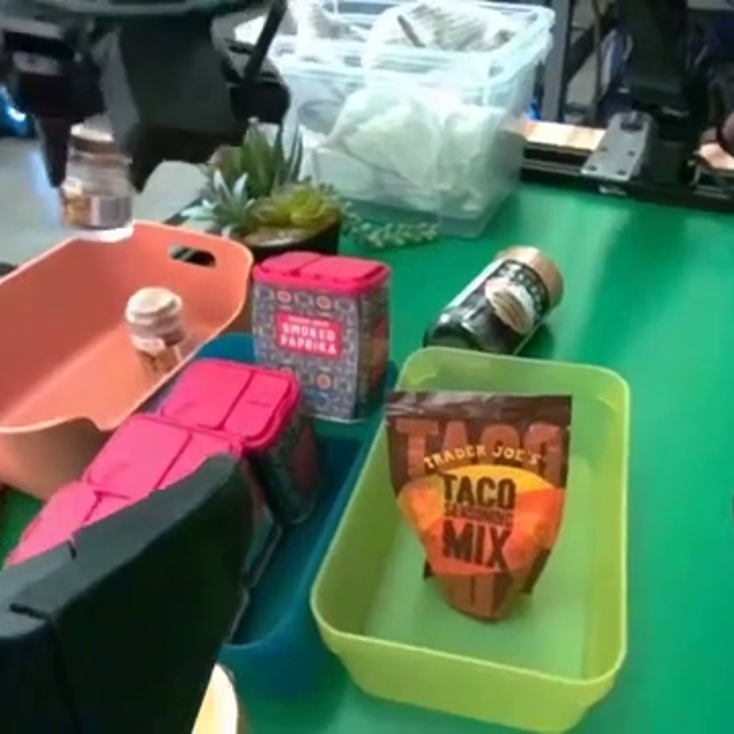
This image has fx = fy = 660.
Measured side to side, is the brown packet at [478, 441] larger than 5 cm? (Y/N)
Y
What's the range from the camera to the brown packet at [478, 441]?
About 28.0 cm
